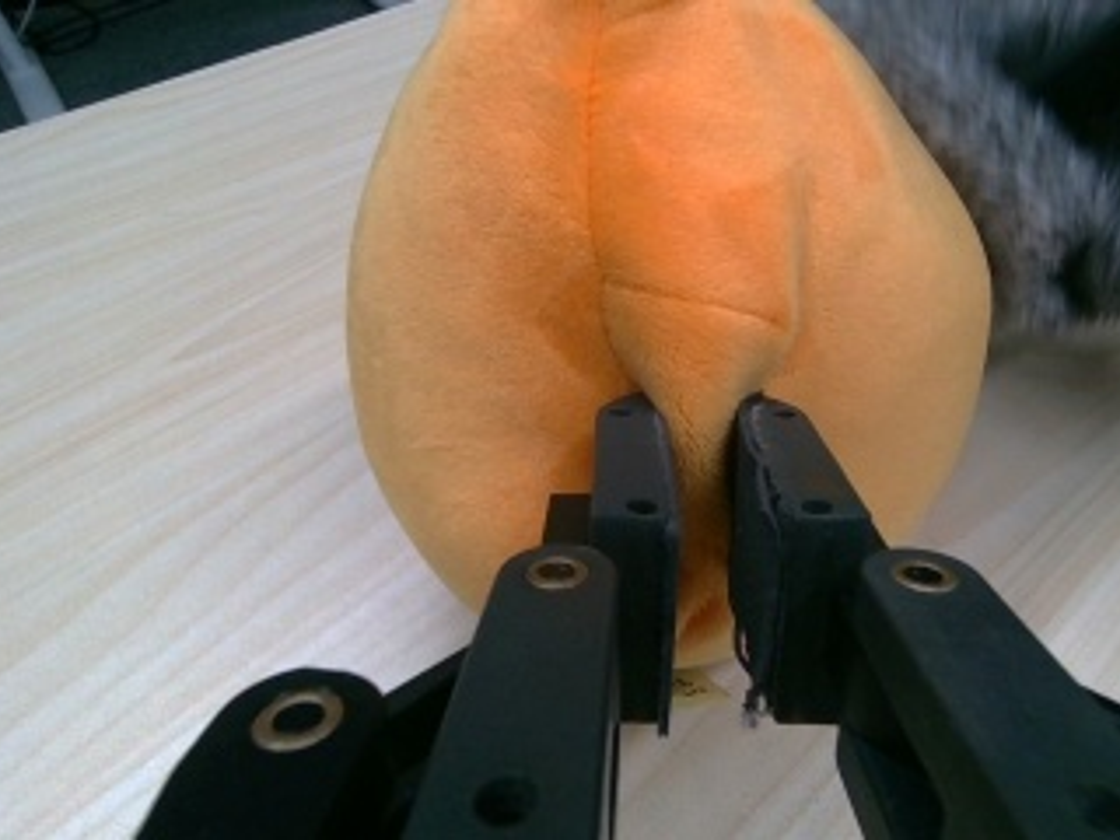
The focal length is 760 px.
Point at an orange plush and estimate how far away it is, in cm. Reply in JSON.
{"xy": [663, 222], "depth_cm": 9.6}
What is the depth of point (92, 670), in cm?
17.0
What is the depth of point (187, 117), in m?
0.315
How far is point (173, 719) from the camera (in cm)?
16.4
